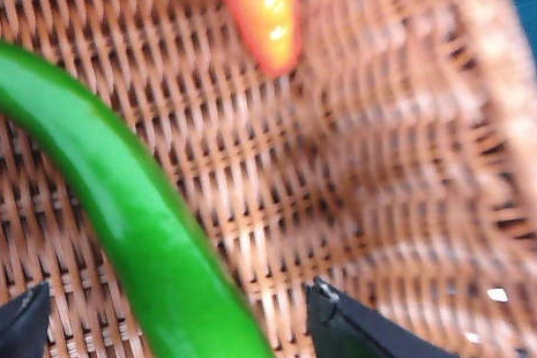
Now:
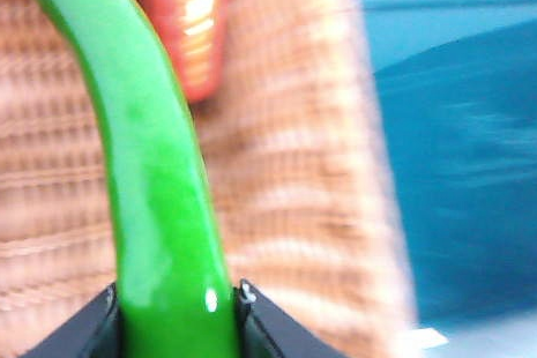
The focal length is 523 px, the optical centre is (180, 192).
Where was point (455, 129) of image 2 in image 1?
out of view
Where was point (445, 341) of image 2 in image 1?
out of view
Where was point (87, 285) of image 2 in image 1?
hidden
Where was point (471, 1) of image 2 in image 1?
out of view
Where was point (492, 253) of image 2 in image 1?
out of view
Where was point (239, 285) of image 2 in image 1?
on the gripper
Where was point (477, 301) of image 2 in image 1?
out of view
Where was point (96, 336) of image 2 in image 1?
on the gripper
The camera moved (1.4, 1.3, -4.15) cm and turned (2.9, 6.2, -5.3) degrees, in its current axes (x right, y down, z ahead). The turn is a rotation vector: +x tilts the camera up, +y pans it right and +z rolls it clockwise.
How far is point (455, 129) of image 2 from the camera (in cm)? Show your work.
In image 1: out of view, so can't triangulate
Estimated depth ~ 25.9 cm
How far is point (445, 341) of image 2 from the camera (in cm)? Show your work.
In image 1: out of view, so can't triangulate
Estimated depth ~ 24.9 cm
